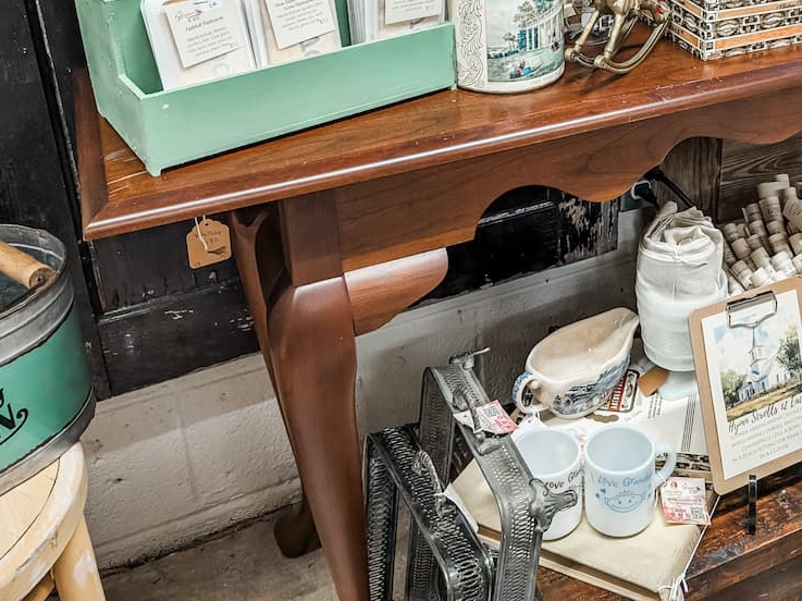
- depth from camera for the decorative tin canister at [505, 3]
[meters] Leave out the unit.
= 1.39
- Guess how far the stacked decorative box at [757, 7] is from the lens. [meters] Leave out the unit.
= 1.51
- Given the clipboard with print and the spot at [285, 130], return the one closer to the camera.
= spot at [285, 130]
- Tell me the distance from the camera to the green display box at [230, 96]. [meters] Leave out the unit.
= 1.29
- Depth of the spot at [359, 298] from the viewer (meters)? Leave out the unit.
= 1.38
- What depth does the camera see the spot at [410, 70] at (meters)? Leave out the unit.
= 1.40
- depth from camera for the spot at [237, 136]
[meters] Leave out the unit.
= 1.31
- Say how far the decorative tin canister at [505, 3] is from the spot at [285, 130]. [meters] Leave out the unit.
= 0.24
